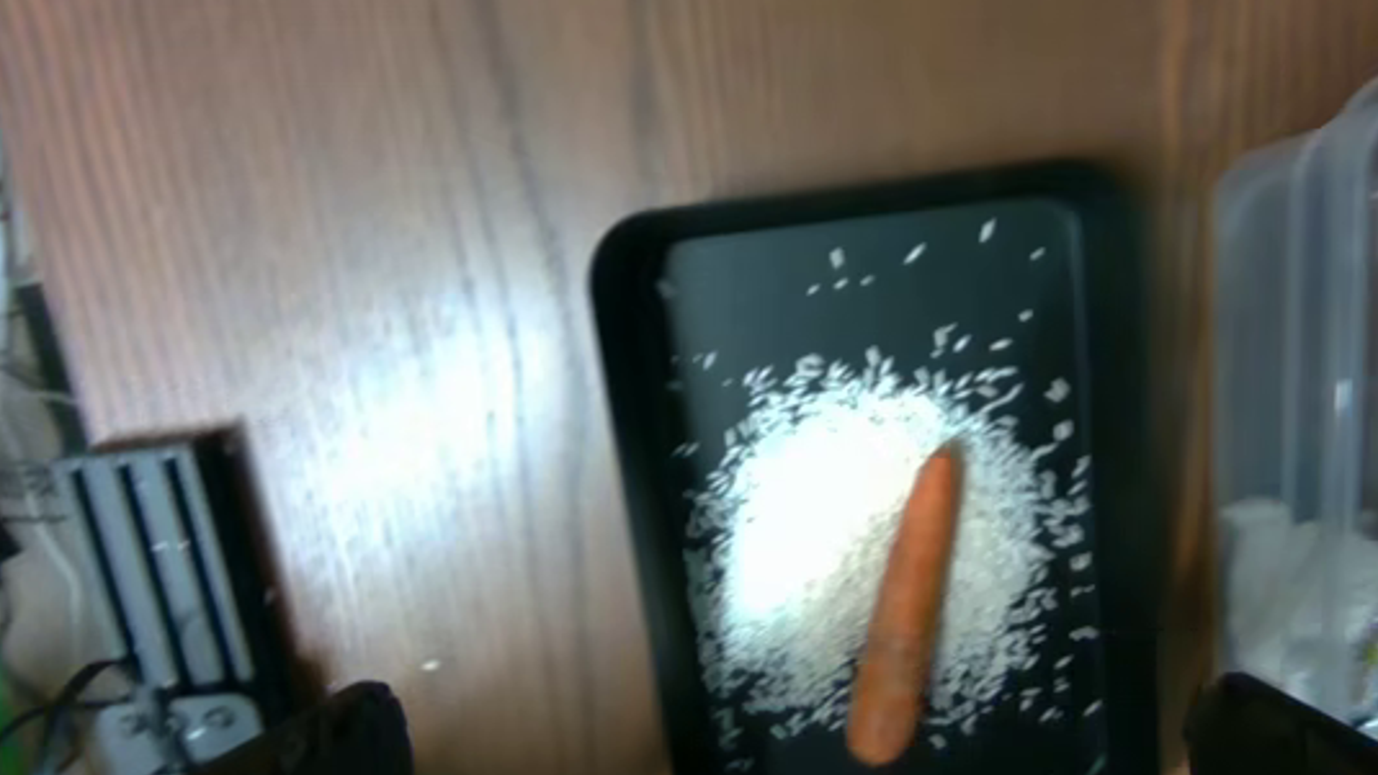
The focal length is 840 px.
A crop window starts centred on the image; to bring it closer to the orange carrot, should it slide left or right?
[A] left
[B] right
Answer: B
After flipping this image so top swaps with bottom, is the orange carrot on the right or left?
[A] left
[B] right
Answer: B
